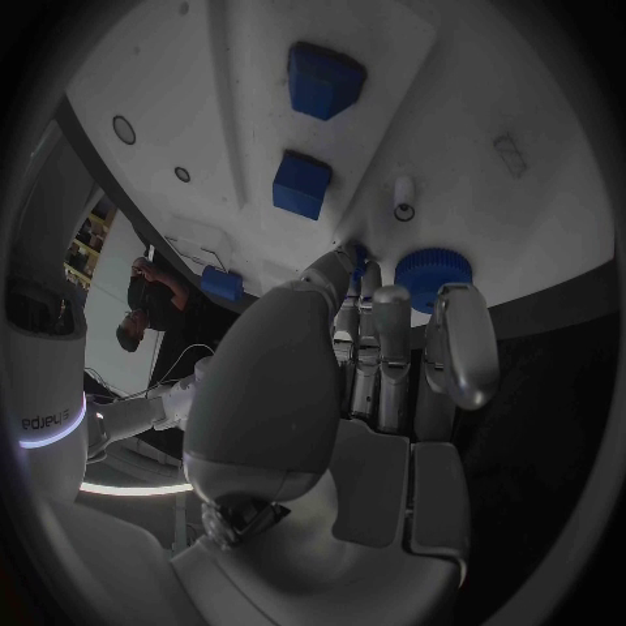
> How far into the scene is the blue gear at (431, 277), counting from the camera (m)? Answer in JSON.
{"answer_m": 0.095}
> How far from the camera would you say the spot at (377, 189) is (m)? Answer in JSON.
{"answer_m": 0.075}
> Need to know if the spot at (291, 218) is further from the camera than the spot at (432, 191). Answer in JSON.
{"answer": true}
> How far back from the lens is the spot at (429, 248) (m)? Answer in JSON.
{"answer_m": 0.092}
